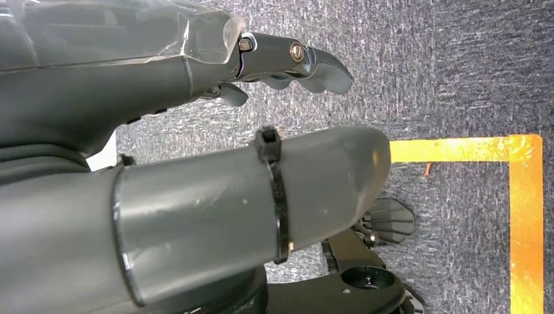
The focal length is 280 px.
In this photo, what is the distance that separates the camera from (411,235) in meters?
0.585

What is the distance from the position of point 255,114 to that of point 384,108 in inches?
13.03

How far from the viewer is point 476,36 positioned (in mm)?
517

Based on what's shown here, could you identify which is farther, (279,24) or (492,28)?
(279,24)

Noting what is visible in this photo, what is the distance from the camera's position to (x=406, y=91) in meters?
0.579

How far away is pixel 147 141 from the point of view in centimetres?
98.1

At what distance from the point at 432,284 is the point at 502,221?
18.2 cm

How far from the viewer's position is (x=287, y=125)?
2.361ft

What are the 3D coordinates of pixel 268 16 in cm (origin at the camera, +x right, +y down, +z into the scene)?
(-2.5, -36.7, 72.1)

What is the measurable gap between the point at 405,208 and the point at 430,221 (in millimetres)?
53

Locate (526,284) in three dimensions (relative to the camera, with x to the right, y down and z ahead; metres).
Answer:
(0.443, 0.224, 0.498)

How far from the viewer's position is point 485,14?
51.0cm

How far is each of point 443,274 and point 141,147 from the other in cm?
96.9

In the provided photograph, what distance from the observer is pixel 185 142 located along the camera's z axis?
90.1 centimetres

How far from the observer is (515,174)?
19.58 inches

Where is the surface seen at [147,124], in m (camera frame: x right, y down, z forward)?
(-0.457, -0.122, 0.976)

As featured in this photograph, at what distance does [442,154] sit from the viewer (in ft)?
1.810

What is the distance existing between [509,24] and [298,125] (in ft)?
1.456

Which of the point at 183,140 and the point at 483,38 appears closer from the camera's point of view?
the point at 483,38

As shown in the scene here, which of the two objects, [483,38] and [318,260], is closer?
[483,38]

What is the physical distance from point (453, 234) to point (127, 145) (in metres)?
1.041
